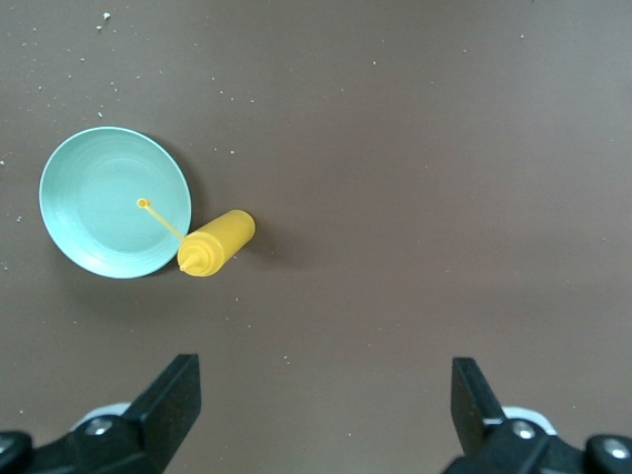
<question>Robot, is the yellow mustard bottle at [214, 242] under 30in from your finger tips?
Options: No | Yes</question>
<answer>Yes</answer>
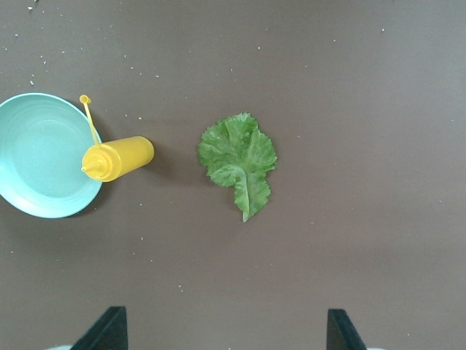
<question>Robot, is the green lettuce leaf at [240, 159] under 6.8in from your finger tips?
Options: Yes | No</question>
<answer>No</answer>
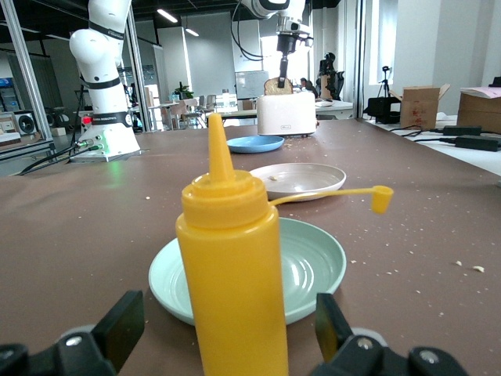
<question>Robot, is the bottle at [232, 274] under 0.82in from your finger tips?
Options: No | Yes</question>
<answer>No</answer>
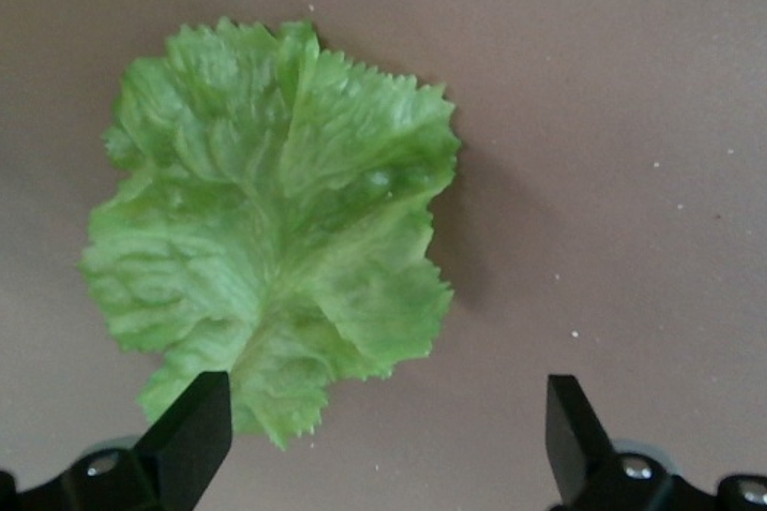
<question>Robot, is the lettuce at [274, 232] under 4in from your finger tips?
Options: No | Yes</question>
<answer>Yes</answer>
